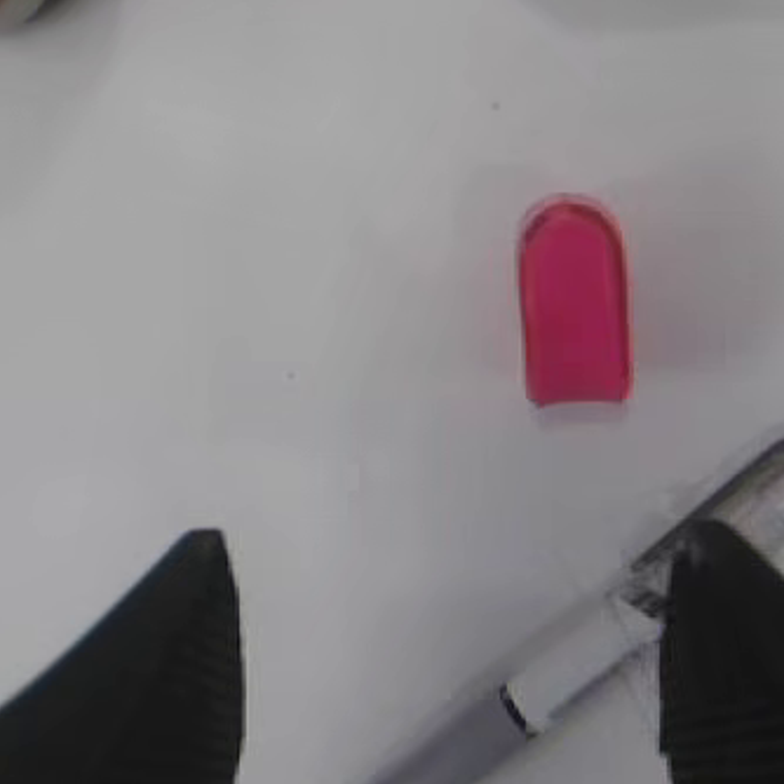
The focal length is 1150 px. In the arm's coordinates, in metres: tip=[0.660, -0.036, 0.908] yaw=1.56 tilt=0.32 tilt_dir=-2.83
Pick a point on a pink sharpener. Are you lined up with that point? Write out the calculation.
Pink sharpener: at (573, 268)
Spot straight below the gripper: (493, 371)
Error right in the image ≈ 0.016 m
Error up in the image ≈ 0.023 m
Image right, in the arm's axes = (cos(yaw), sin(yaw)) = (cos(1.56), sin(1.56)) = (0.011, 1.000)
Image up, in the arm's axes = (-sin(yaw), cos(yaw)) = (-1.000, 0.011)
Move = error right × image right + error up × image up = 0.016 × (0.011, 1.000) + 0.023 × (-1.000, 0.011) = (-0.023, 0.016) m
New position = tip + move = (0.660, -0.036) + (-0.023, 0.016) = (0.637, -0.020) m
Length of the move = √((-0.023)² + 0.016²) = 0.028 m
Lined up (within 0.02 m)? 0.028 ≥ 0.02, so no
